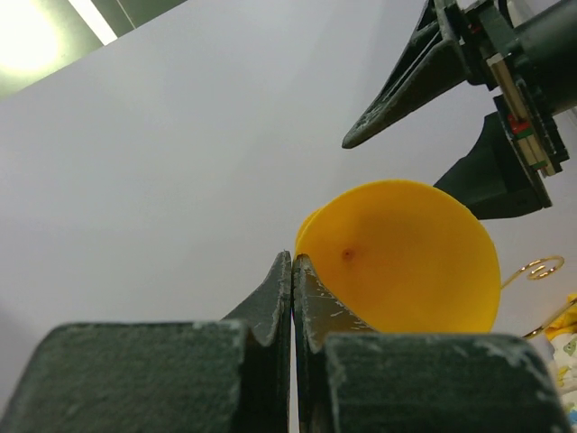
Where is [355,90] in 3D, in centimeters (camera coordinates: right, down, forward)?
(12.3, -24.8, 69.0)

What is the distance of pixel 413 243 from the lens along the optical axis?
16.4cm

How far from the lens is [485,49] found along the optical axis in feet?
0.69

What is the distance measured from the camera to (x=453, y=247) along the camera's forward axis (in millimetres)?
152

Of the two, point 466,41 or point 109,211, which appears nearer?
point 466,41

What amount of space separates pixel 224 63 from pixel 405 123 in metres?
0.37

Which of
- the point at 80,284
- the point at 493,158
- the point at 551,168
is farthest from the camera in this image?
the point at 80,284

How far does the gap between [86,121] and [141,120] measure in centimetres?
10.6

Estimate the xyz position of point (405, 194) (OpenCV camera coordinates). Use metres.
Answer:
(0.047, -0.010, 0.149)

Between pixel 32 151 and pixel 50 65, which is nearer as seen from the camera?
pixel 32 151

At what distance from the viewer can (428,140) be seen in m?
0.68

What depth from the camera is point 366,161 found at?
67.7 cm

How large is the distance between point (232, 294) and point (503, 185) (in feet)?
1.70

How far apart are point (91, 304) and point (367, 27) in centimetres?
74.9

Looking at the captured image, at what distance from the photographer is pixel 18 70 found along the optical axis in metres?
1.88

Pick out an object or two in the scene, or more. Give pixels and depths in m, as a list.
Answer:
- bowl (407, 256): 0.168 m

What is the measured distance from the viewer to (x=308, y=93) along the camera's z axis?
68.7 centimetres

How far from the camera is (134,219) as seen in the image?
0.65 metres
